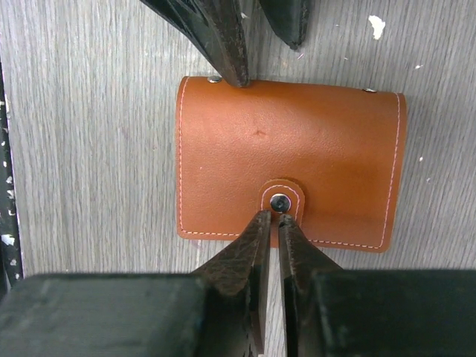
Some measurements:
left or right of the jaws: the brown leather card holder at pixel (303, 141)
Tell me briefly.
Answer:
Easy: right.
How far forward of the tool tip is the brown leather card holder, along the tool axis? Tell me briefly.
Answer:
Looks like 1.0 inches.
